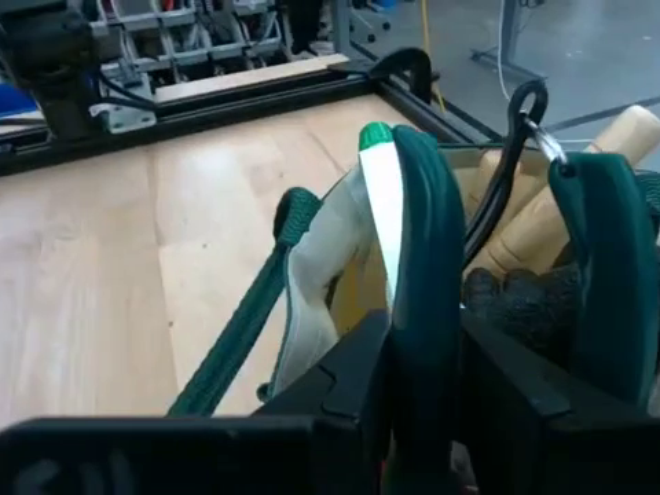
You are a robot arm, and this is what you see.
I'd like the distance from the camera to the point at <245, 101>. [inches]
Maybe 22.9 in.
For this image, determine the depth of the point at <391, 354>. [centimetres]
The point at <391, 354> sits about 8.7 cm away.
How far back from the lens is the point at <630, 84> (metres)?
The camera is 2.569 m from the point at <630, 84>.
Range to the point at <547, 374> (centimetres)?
About 6.7 cm from the camera.
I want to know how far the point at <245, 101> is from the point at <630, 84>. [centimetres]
Somewhere around 292.4 cm.
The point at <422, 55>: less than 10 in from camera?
No.
